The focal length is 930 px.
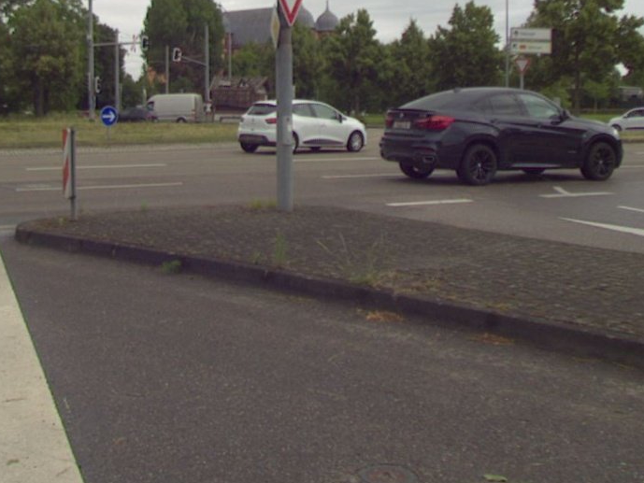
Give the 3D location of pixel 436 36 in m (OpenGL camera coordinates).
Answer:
(8.32, 14.44, -67.80)

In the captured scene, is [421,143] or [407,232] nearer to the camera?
[407,232]

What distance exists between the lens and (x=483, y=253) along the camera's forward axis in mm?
7746

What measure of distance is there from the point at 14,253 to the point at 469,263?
4.35 meters

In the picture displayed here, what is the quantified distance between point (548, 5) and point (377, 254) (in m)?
57.4

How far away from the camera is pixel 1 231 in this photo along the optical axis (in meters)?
10.4

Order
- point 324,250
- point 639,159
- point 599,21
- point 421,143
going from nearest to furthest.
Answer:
point 324,250 < point 421,143 < point 639,159 < point 599,21

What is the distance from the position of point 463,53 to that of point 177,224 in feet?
199

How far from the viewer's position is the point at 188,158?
23.7 meters

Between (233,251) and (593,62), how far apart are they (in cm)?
5494

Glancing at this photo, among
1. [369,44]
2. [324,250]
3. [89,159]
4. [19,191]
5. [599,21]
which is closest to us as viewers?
[324,250]

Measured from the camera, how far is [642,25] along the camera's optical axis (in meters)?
60.8

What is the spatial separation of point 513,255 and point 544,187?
9.16 m

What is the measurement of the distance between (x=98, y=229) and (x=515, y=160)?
963cm

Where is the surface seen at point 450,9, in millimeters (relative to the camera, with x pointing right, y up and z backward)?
(9413, 16549, -68428)

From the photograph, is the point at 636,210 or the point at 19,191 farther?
the point at 19,191

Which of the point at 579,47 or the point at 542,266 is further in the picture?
the point at 579,47

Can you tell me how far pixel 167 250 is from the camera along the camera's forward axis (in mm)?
7975

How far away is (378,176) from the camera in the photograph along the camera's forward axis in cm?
1766

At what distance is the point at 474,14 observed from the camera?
224 ft

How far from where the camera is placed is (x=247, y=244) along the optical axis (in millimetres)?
8232

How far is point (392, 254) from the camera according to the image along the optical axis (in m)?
7.81

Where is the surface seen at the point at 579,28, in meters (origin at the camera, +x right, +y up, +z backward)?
(15.82, 12.83, -58.56)
